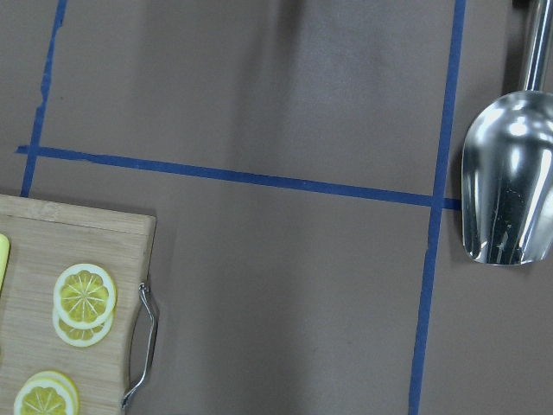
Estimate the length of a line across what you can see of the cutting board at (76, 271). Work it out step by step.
Real span ≈ 16.5 cm
Edges: (75, 383), (77, 206)
Span in pixels = sqrt((77 - 75)^2 + (383 - 206)^2) = 177 px
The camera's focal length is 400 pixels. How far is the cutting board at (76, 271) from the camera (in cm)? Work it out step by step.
Depth = focal length * real span / span in pixels = 400 * 16.5 / 177 = 37.3 cm
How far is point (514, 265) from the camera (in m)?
0.362
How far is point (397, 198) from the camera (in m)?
0.376
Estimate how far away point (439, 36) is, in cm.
38.5
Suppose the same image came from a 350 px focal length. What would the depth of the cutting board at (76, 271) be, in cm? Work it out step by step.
Depth = focal length * real span / span in pixels = 350 * 16.5 / 177 = 32.6 cm
